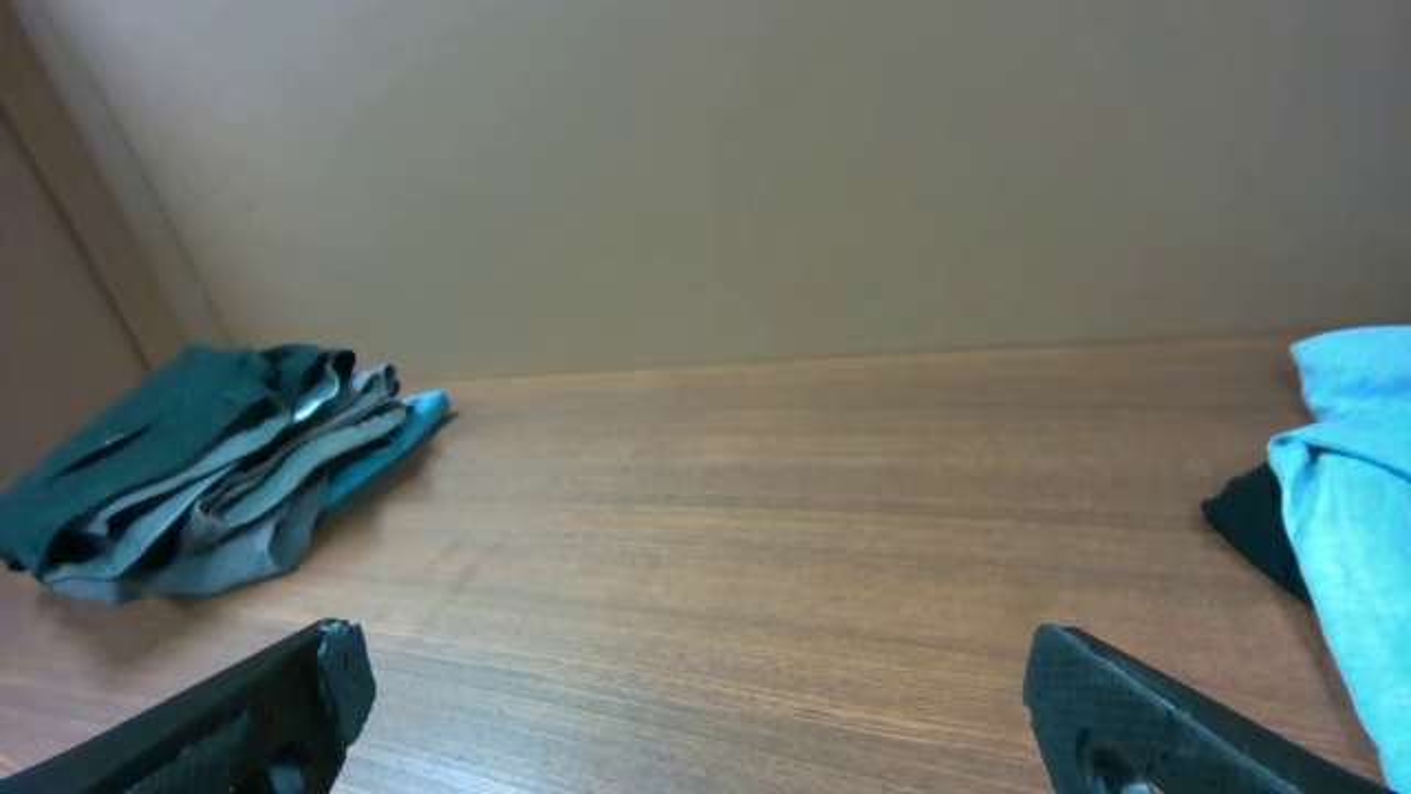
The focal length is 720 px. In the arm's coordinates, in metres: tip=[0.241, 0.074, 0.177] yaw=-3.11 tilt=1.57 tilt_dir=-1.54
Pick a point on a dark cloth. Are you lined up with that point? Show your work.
Dark cloth: at (1242, 510)
Spot straight below the gripper: below the picture
Gap right in the picture ≈ 0.230 m
Gap up in the picture ≈ 0.219 m
Picture right, in the arm's axes = (cos(yaw), sin(yaw)) = (cos(-3.11), sin(-3.11)) = (-1.000, -0.032)
Picture up, in the arm's axes = (-sin(yaw), cos(yaw)) = (0.032, -1.000)
Move = gap right * picture right + gap up * picture up = 0.230 * (-1.000, -0.032) + 0.219 * (0.032, -1.000) = (-0.223, -0.226) m
New position = tip + move = (0.241, 0.074) + (-0.223, -0.226) = (0.018, -0.152) m
Length of the move = sqrt((-0.223)^2 + (-0.226)^2) = 0.317 m
Lined up (within 0.02 m)? 0.317 >= 0.02, so no
